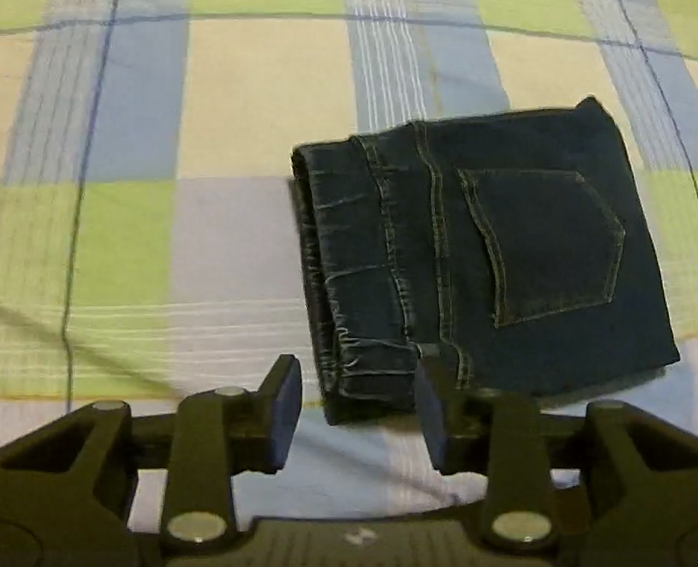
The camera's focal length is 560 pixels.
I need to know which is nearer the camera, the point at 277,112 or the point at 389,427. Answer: The point at 389,427 is nearer.
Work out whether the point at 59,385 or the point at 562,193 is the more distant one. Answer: I think the point at 562,193.
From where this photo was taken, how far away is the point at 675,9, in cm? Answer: It's 59.6 centimetres away.
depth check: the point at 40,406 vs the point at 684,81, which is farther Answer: The point at 684,81, by depth.
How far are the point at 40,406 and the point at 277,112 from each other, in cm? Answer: My estimate is 29.2 centimetres.
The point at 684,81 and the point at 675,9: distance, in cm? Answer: Straight line: 14.2 centimetres.
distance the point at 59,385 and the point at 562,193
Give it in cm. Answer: It comes to 40.6 centimetres.
